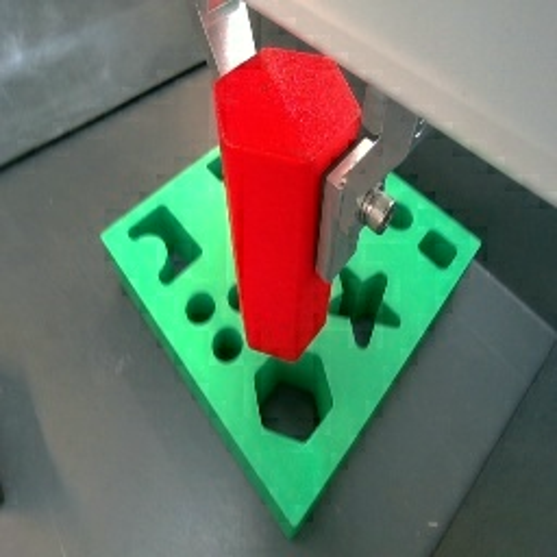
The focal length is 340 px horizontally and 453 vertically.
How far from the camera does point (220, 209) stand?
0.984 ft

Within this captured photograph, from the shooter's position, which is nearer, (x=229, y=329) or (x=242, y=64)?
(x=242, y=64)

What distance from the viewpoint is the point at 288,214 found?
0.120m

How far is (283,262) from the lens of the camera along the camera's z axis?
0.134 meters

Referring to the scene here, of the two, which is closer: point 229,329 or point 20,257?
point 229,329

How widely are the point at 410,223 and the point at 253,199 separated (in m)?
0.225

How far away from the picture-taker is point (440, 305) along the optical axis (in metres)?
0.256

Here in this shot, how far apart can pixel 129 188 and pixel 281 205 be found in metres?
0.319

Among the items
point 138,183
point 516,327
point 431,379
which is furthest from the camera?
point 138,183

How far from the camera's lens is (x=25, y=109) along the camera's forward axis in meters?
0.403

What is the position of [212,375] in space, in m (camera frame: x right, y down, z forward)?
(-0.041, 0.049, 0.230)

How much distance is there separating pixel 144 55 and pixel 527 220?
1.548ft

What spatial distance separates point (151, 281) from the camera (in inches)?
10.43

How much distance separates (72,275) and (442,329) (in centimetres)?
35.1

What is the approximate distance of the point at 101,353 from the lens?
29.2 centimetres

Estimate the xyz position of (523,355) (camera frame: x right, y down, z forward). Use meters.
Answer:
(0.218, 0.050, 0.292)

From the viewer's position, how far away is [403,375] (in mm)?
283

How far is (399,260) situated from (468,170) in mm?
113

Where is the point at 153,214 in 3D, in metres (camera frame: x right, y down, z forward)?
(-0.106, -0.043, 0.302)

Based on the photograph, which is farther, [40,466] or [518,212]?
[518,212]

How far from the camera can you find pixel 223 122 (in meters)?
0.113

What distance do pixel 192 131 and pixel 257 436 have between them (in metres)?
0.319

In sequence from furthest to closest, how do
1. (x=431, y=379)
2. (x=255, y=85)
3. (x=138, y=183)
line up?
(x=138, y=183), (x=431, y=379), (x=255, y=85)
